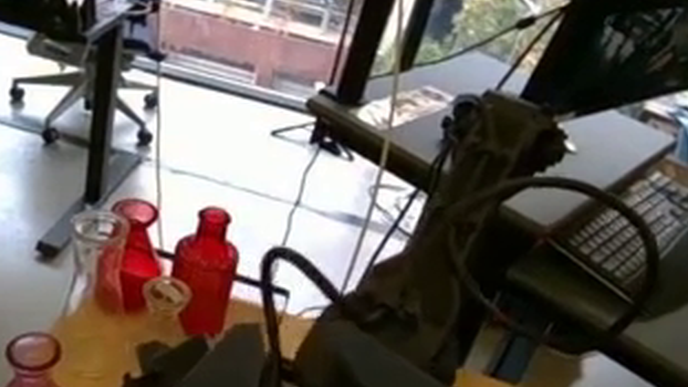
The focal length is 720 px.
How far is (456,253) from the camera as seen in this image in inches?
19.46

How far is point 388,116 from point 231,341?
3.806 feet

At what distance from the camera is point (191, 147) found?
3069 millimetres

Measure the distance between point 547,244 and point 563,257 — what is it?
3.2 centimetres

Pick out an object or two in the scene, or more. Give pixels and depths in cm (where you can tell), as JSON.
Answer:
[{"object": "clear vase", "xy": [98, 242]}, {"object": "light-wood shelf", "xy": [87, 352], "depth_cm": 60.2}, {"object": "rolling chair", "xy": [56, 49]}]

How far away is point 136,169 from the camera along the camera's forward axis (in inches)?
110.37

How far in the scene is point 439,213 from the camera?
1.695 ft

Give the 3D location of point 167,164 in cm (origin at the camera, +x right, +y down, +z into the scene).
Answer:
(-73.4, -11.9, 288.8)

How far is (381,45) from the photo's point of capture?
3.986 ft

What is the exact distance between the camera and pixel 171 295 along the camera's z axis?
22.36 inches

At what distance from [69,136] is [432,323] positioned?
2.713m

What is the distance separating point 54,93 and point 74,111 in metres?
0.192

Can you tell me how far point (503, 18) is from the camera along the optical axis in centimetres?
348.6

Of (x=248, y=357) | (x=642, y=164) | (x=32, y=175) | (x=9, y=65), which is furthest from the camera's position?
(x=9, y=65)

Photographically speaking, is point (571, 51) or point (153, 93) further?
point (153, 93)

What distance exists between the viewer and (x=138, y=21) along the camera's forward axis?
2.255 meters

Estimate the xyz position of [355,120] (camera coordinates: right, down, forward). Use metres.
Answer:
(0.012, -0.120, 1.218)

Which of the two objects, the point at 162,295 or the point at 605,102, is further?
the point at 605,102
